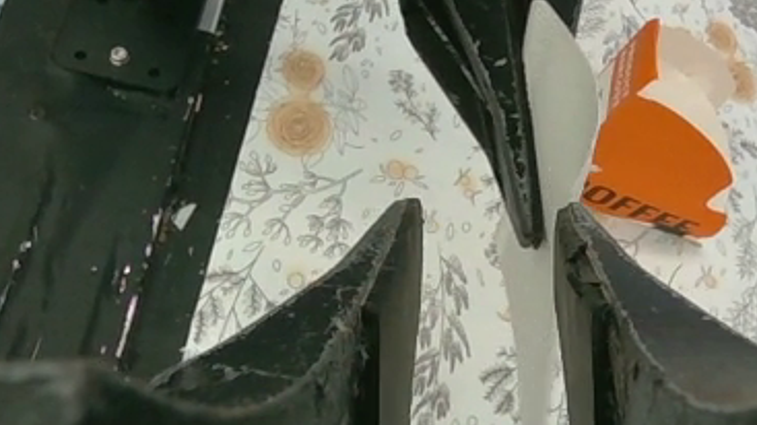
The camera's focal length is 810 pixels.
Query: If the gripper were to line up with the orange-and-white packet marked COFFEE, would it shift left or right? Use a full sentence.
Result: With respect to the fingers, the orange-and-white packet marked COFFEE is located on the right.
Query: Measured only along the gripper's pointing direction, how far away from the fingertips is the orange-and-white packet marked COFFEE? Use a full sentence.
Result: The along-axis distance from the fingertips to the orange-and-white packet marked COFFEE works out to 8.1 inches.
